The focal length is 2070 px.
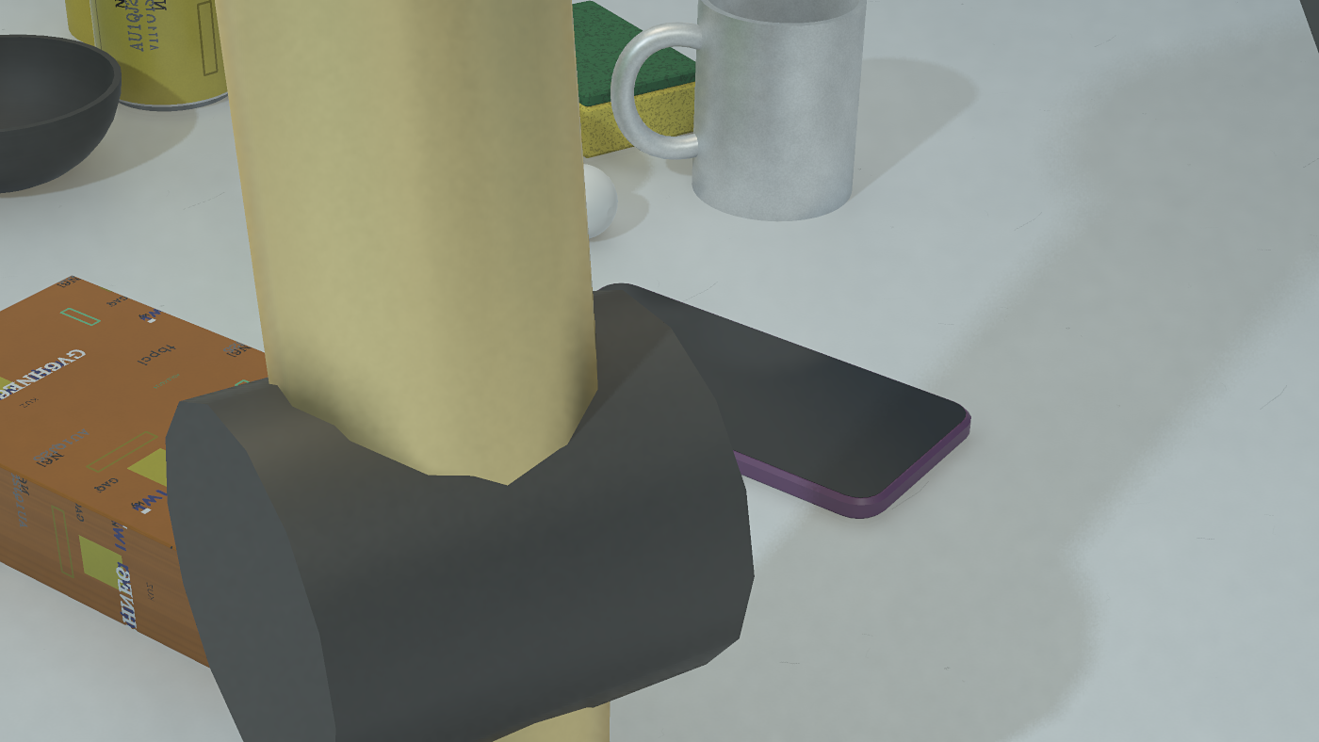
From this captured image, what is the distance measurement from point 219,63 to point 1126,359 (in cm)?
43.6

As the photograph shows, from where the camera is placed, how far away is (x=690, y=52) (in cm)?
102.4

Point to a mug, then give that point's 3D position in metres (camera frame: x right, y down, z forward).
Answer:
[760,104], at (0.041, -0.108, 0.839)

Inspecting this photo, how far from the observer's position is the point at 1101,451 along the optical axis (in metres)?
0.72

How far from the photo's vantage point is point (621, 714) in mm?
592

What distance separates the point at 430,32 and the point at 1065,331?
46.8 centimetres

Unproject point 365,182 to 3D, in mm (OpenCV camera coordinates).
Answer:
(-54, -34, 378)

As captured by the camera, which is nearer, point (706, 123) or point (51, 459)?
point (51, 459)

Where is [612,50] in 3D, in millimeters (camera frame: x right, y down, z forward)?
(-21, -146, 942)

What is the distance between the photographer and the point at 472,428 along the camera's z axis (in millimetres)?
399

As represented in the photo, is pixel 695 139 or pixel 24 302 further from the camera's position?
pixel 695 139

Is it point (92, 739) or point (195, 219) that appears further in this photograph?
point (195, 219)

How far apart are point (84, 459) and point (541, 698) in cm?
25.7

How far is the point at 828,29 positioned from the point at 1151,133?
0.20 m

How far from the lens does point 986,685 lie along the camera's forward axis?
1.991 feet

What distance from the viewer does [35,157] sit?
842 millimetres

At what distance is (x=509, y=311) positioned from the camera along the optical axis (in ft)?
1.29

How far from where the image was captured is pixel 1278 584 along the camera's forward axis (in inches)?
25.72
